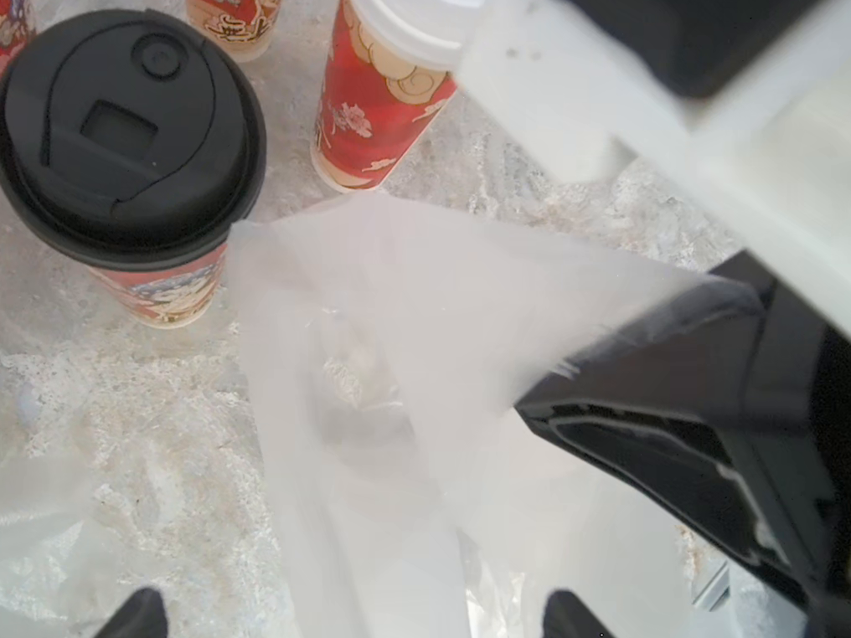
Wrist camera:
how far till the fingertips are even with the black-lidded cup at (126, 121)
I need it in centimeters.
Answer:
12.3 cm.
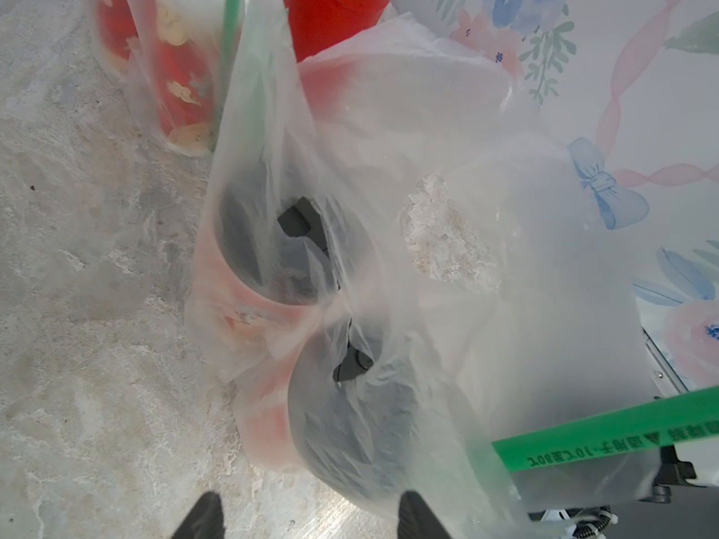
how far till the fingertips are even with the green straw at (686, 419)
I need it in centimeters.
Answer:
1.4 cm.
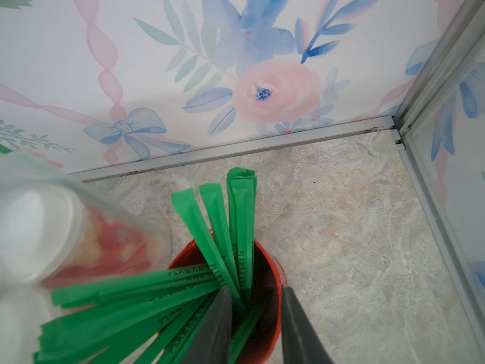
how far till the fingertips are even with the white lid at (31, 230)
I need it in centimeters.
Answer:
7.7 cm.
